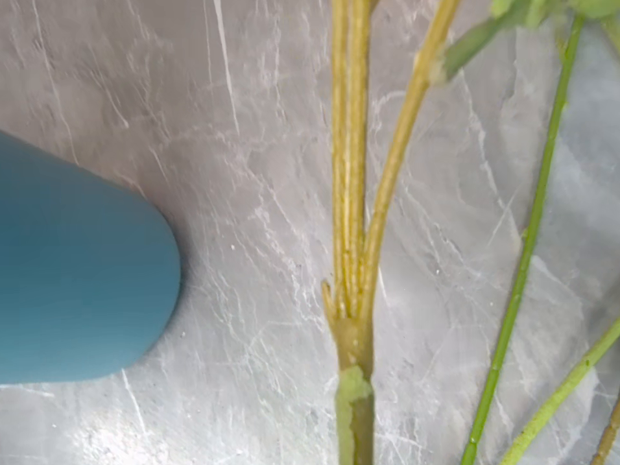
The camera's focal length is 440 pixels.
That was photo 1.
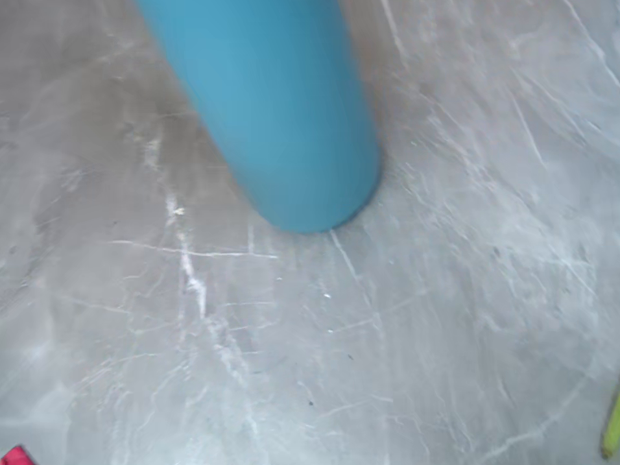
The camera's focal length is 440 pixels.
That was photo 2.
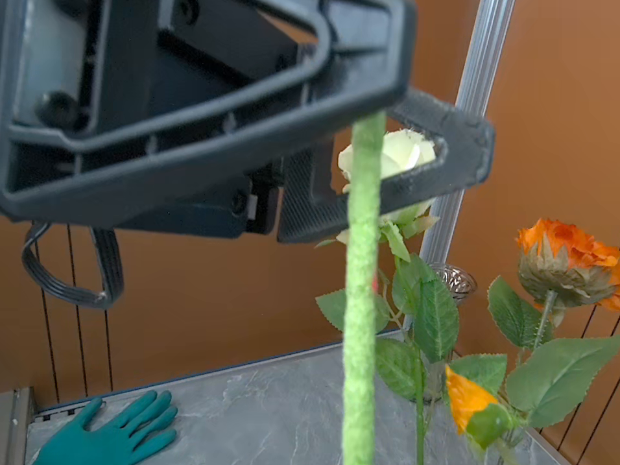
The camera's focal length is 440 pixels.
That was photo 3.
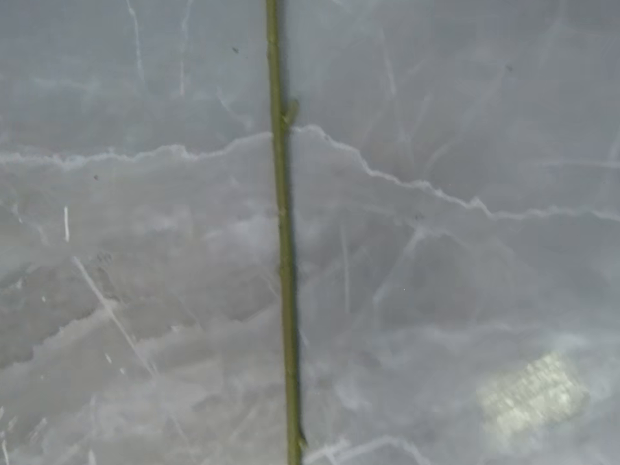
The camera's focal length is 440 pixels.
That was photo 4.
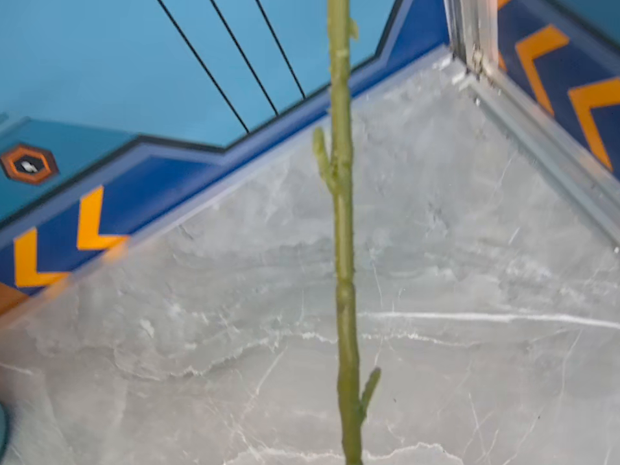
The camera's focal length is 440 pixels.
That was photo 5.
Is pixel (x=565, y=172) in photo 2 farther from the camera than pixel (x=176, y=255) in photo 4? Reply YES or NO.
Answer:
YES.
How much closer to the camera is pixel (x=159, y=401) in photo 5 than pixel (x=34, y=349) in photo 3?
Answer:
0.281 meters.
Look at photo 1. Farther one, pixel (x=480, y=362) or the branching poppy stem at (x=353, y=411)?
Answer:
Pixel (x=480, y=362).
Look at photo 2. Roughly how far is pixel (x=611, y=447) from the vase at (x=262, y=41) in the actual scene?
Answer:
0.249 meters.
